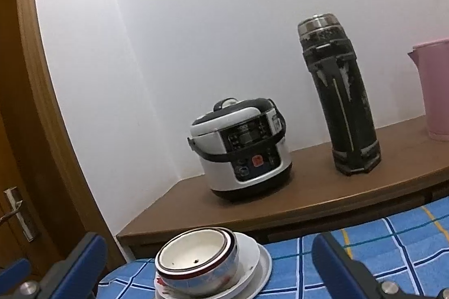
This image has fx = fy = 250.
Prompt: If the image were flipped top to bottom before planning, on which side, left or right, would the tall black flask appear?
A: left
B: right
Response: B

Prompt: Suppose the tall black flask gets packed so it sits right over the rice cooker. In the photo, does the tall black flask move left or right?
A: left
B: right
Response: A

Prompt: Hit the blue checked cloth seen at (397, 271) from its right side, as seen in the image: would it move toward the picture's middle?
A: yes
B: no
Response: A

Prompt: If someone viewed this photo upside down, would the tall black flask look higher than the rice cooker to them?
A: yes
B: no
Response: B

